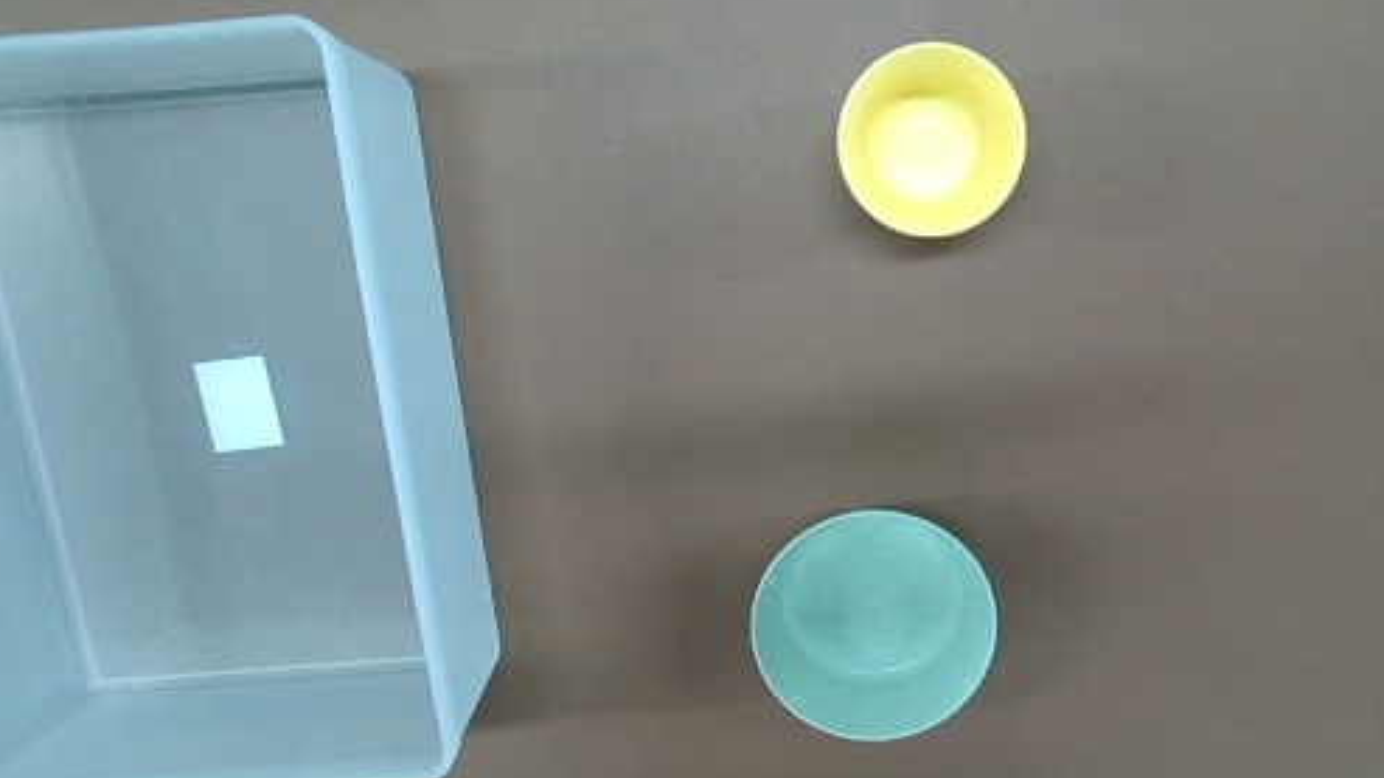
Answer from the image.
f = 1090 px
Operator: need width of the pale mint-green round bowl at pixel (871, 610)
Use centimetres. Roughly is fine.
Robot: I'd say 12 centimetres.
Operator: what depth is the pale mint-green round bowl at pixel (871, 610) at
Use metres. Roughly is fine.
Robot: Estimated at 0.58 metres.
